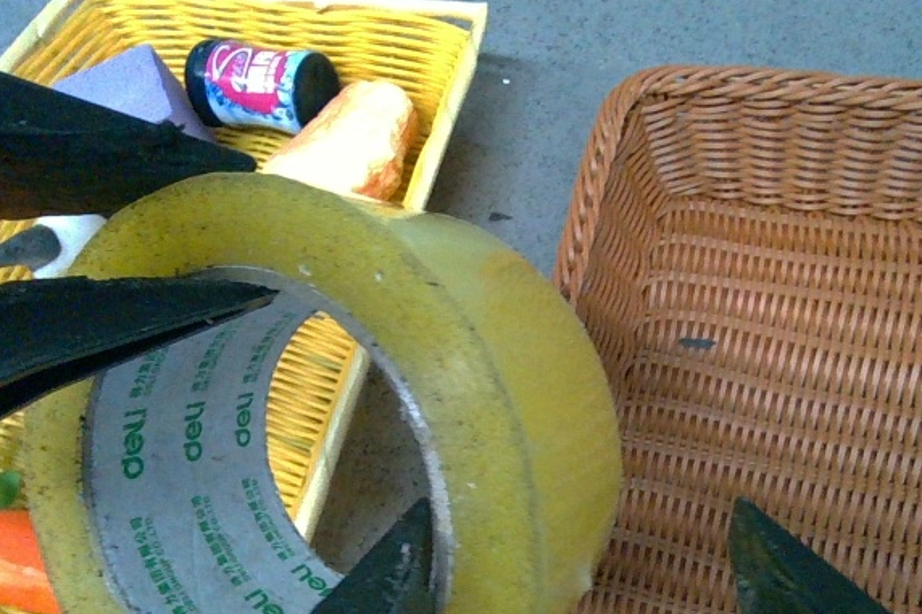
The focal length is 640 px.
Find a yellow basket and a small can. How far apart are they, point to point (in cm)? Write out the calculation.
Yellow basket: pixel (421, 44), depth: about 35.3 cm
Small can: pixel (242, 84), depth: about 36.4 cm
Gap across the image: about 10.5 cm
Depth gap = 36.4 - 35.3 = 1.1 cm
Straight-line distance = sqrt(gap across the image^2 + depth gap^2) = sqrt(10.5^2 + 1.1^2) = 10.6 cm
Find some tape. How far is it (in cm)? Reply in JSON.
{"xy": [181, 564], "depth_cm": 13.4}
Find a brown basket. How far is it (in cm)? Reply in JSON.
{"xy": [826, 229], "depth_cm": 31.8}
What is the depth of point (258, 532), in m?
0.153
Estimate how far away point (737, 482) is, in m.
0.283
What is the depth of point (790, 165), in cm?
31.1
